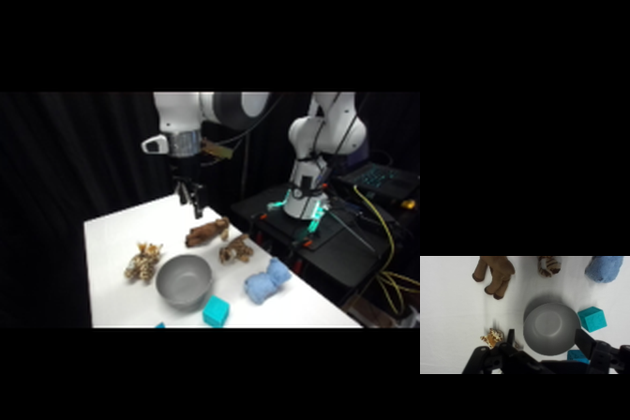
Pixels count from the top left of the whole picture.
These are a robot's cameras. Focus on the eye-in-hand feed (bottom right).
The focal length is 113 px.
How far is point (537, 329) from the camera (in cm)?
40.1
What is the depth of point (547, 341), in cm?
40.2
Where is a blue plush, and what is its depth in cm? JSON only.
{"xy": [605, 267], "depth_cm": 29.2}
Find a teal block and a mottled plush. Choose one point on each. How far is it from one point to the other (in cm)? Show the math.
Teal block: pixel (592, 319), depth ≈ 34.3 cm
Mottled plush: pixel (549, 265), depth ≈ 29.8 cm
Difference across the image ≈ 20.1 cm
Depth difference = 34.3 - 29.8 = 4.5 cm
Distance = √(difference across the image² + depth difference²) = √(20.1² + 4.5²) = 20.6 cm
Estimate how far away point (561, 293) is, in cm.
37.0
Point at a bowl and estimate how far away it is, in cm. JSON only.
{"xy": [552, 327], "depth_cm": 40.0}
